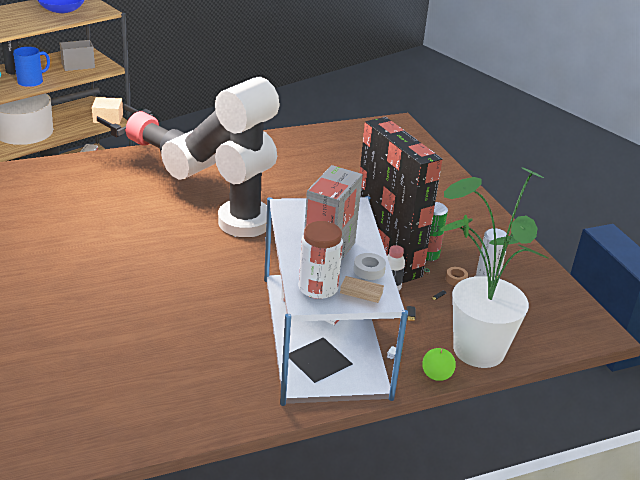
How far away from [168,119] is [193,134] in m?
2.541

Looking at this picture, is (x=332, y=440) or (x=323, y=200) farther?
(x=332, y=440)

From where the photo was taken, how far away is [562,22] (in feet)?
15.628

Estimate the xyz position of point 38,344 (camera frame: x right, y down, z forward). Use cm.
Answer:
(-54.9, 20.4, 172.4)

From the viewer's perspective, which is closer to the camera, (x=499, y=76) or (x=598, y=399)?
(x=598, y=399)

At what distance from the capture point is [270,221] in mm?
1847

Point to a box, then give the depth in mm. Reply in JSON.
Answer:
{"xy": [400, 190], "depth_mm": 1880}

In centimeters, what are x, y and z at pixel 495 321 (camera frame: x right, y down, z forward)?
(33.1, 15.4, 166.5)

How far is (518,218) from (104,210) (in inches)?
40.61

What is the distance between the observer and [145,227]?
2078 millimetres

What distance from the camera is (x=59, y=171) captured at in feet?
7.414

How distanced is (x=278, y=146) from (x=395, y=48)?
3189 mm

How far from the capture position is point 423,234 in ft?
6.275

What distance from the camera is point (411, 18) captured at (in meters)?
5.409

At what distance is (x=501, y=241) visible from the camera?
1.767 m

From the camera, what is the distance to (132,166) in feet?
7.561

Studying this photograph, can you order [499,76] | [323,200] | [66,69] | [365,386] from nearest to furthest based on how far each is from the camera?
[323,200], [365,386], [66,69], [499,76]

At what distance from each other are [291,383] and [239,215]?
536 millimetres
